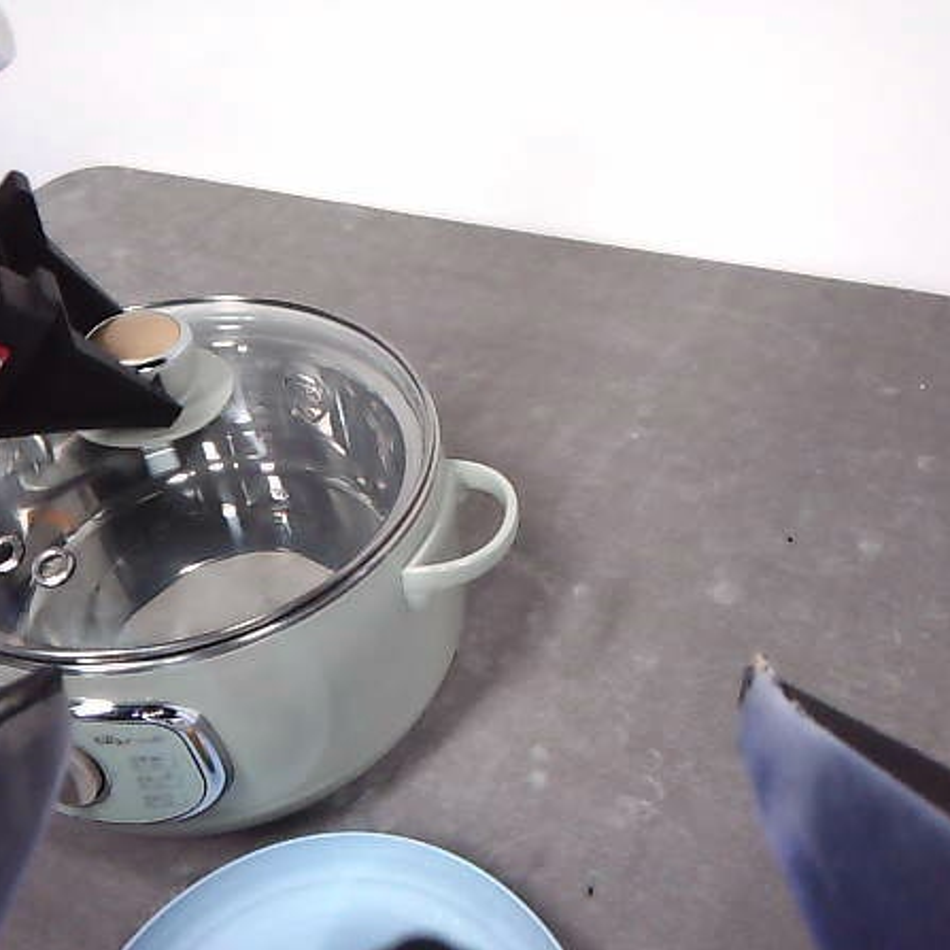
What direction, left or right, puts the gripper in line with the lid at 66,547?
Left.

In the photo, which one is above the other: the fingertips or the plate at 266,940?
The fingertips.

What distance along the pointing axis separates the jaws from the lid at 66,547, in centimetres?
32 cm.

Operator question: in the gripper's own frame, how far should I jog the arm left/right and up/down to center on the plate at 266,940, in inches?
2 in left and 9 in down.

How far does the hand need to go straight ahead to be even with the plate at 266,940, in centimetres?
18 cm.

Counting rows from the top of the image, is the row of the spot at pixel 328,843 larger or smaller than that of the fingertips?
Larger.

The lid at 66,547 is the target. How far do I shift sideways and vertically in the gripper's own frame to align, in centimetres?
17 cm left and 12 cm down.

